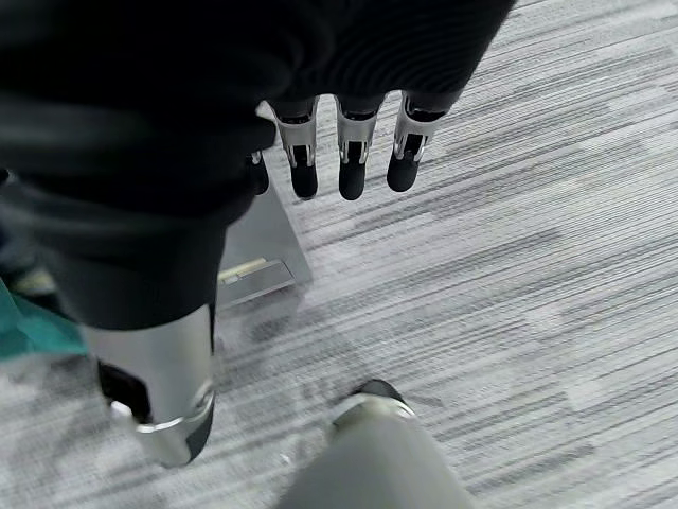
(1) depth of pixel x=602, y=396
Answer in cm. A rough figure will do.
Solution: 48 cm
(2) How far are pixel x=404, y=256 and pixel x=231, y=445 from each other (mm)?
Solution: 391 mm
